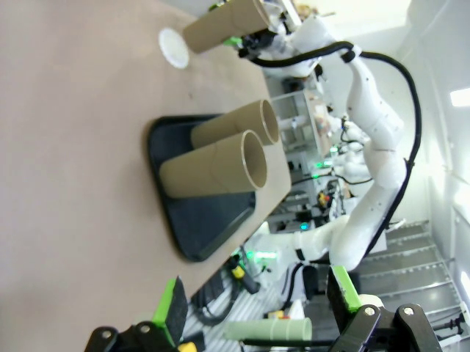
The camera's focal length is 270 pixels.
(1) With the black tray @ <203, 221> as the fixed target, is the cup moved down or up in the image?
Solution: Down.
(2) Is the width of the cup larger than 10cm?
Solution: No.
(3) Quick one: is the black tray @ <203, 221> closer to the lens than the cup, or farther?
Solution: Farther.
